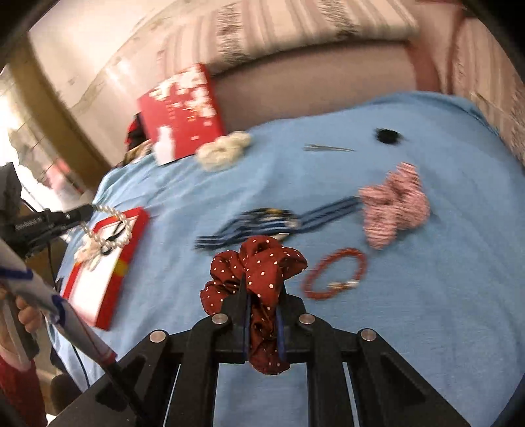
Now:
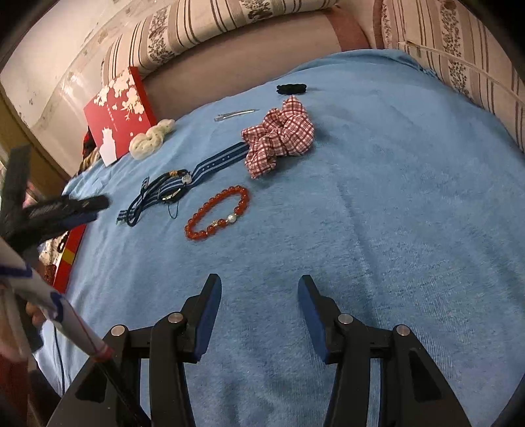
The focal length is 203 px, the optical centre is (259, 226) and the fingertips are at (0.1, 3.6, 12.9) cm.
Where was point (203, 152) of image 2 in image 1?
[301, 189]
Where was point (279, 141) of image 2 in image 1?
[403, 216]
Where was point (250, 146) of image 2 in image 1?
[363, 206]
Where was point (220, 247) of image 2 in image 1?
[343, 311]
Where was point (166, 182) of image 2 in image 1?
[265, 219]
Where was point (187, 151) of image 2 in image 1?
[282, 185]
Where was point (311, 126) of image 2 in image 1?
[426, 205]
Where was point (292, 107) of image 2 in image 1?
[409, 178]
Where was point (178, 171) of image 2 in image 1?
[280, 211]
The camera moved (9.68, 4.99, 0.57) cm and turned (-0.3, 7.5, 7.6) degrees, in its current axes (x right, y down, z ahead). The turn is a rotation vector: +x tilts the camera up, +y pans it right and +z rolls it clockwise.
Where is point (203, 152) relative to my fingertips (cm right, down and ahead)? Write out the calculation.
In image 1: (301, 189)
Lens distortion: too large to triangulate
Depth by eye ≈ 26.2 cm
Right of the camera ≈ -7.8 cm
Down from the camera ≈ -10.4 cm
Offset = (right, down, depth) - fingertips = (-7.8, -10.4, 26.2) - (0.1, 3.6, 12.9) = (-7.9, -14.0, 13.3) cm
Would the fingertips close on that exact spot? no
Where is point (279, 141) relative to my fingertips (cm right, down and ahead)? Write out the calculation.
In image 1: (403, 216)
Lens distortion: too large to triangulate
Depth by eye ≈ 17.3 cm
Right of the camera ≈ 1.9 cm
Down from the camera ≈ -7.8 cm
Offset = (right, down, depth) - fingertips = (1.9, -7.8, 17.3) - (0.1, 3.6, 12.9) = (1.8, -11.4, 4.4) cm
Would the fingertips close on that exact spot? no
